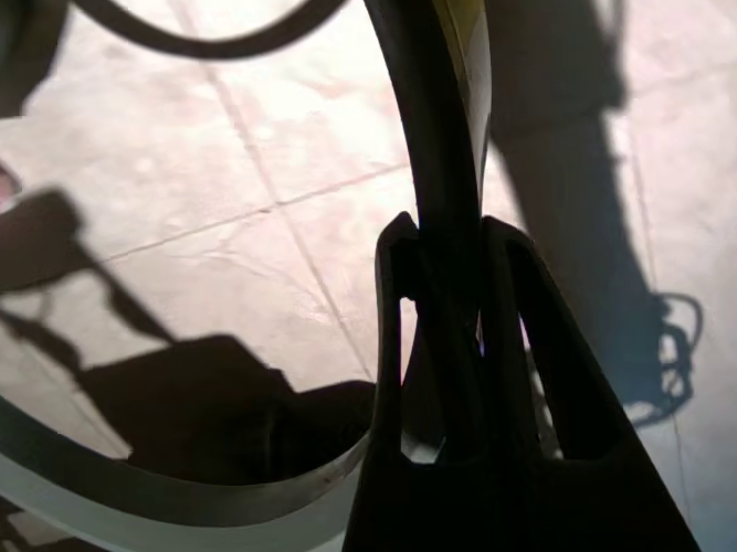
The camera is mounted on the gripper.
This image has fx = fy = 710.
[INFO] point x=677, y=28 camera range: 531 mm
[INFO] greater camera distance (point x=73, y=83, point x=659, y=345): Point x=659, y=345
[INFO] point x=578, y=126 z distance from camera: 581 mm
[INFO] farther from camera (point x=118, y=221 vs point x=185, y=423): Point x=185, y=423
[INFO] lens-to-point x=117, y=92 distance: 564 mm
